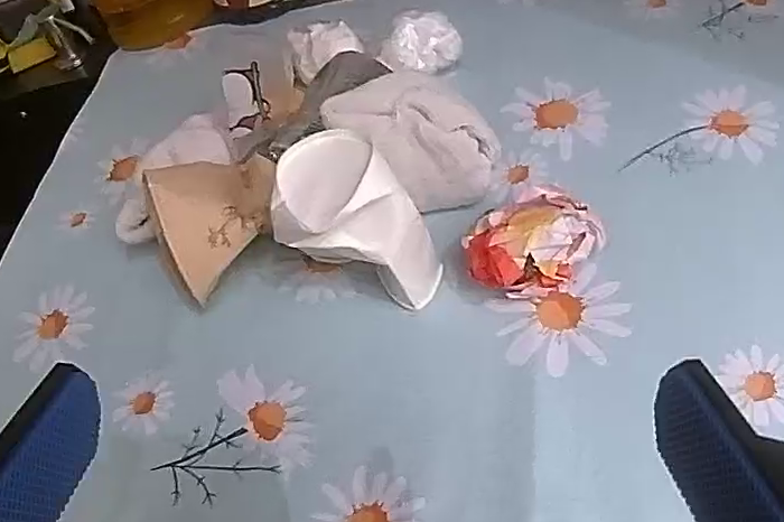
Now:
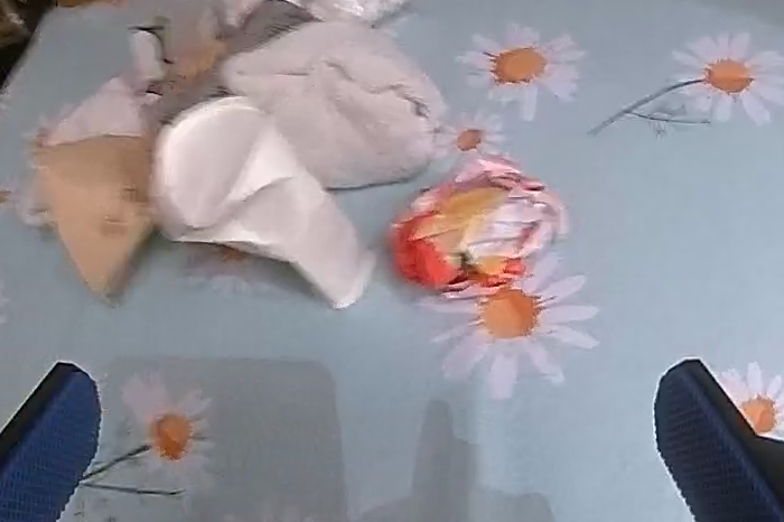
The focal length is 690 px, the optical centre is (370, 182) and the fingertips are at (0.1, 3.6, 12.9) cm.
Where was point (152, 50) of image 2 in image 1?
[246, 90]
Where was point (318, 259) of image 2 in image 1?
[407, 265]
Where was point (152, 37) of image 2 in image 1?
[244, 78]
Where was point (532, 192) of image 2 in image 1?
[579, 210]
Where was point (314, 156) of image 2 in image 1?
[404, 180]
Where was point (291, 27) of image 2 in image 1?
[374, 75]
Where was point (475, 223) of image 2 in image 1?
[538, 232]
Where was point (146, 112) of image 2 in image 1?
[237, 144]
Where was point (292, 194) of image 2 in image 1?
[392, 208]
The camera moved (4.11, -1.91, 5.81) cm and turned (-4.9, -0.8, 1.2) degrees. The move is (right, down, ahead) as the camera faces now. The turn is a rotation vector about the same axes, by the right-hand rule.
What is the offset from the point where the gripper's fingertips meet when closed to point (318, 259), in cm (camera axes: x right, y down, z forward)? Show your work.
Match in image 1: (407, 265)
Lens distortion: small
Corrected for the turn = (407, 265) rotated by (4.9, 0.8, -1.2) degrees = (418, 205)
Disparity in x = 418 - 318 = 100 px
Pixels from centre = 418 - 370 = 48 px
Depth = (focal length × move right - pixels from centre × move ahead) / disparity = (690 × 4.11 - 48 × 5.81) / 100 = (2835.9 - 278.88) / 100 = 2557.02 / 100 = 25.6 cm
Right of the camera = (x - centre x) × depth / focal length = (318 - 370) × 25.6 / 690 = -1.9 cm
Down from the camera = (y - centre y) × depth / focal length = (259 - 182) × 25.6 / 690 = 2.9 cm
Offset = (right, down, depth) - fingertips = (-1.9, 2.9, 25.6) - (0.1, 3.6, 12.9) = (-2.0, -0.7, 12.7) cm
Would closing now pinch that exact spot? no
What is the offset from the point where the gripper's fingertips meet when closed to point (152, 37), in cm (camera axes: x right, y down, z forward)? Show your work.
Match in image 1: (244, 78)
Lens distortion: too large to triangulate
Depth by eye ≈ 33.2 cm
Right of the camera ≈ -11.0 cm
Down from the camera ≈ -7.4 cm
Offset = (right, down, depth) - fingertips = (-11.0, -7.4, 33.2) - (0.1, 3.6, 12.9) = (-11.1, -11.0, 20.3) cm
Would closing now pinch that exact spot? no
